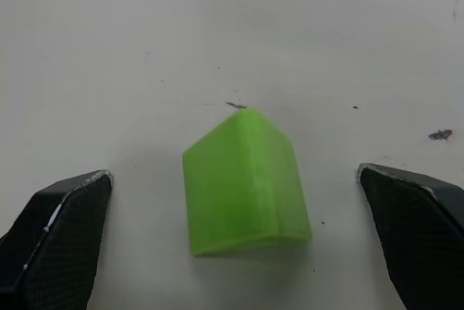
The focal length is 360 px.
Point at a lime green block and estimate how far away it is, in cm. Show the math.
Position in the image: (247, 184)
Edges: (232, 115), (251, 249)
Apparent size = √((251 - 232)² + (249 - 115)²) = 135 px
Physical size ≈ 3.0 cm
Distance = focal length × physical size / apparent size = 360 × 3.0 / 135 = 8.0 cm
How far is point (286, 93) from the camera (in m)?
0.111
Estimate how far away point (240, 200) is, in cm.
7.5
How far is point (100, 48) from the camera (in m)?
0.118
